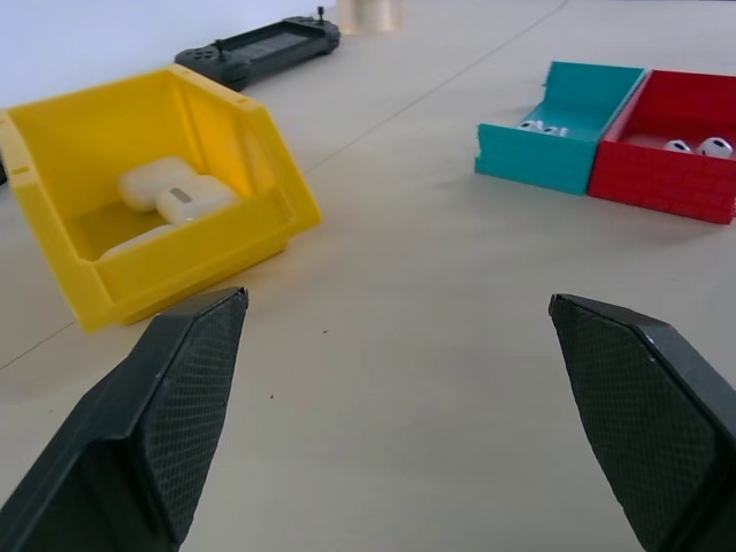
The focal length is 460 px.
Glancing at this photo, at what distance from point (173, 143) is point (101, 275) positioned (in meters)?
0.175

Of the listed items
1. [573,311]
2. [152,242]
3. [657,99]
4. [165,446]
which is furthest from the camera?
[657,99]

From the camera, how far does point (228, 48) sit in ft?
2.042

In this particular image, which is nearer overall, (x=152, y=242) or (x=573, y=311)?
(x=573, y=311)

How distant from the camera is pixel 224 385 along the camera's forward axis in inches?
3.37

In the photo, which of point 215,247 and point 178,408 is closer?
point 178,408

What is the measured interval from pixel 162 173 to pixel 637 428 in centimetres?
35.0

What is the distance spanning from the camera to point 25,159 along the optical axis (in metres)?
0.247

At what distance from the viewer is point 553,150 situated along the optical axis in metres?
0.307

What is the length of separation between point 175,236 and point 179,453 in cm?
19.8

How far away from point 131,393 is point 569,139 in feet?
1.006

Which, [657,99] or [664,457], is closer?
[664,457]

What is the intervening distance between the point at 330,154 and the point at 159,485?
1.253 feet

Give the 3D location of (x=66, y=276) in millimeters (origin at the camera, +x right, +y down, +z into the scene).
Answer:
(-151, -1, 224)

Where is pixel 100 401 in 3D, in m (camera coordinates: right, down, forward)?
(-0.036, 0.017, 0.061)

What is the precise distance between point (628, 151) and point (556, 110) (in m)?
0.150

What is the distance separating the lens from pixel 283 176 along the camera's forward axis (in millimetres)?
265

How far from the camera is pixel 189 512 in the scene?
0.070 meters

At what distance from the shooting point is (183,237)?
0.245 meters

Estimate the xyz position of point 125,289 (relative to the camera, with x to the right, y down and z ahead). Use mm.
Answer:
(-128, 6, 239)

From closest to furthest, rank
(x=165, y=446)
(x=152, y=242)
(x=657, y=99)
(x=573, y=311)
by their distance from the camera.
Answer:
(x=165, y=446) < (x=573, y=311) < (x=152, y=242) < (x=657, y=99)

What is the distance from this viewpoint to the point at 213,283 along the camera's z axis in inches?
10.83

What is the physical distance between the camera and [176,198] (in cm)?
31.7
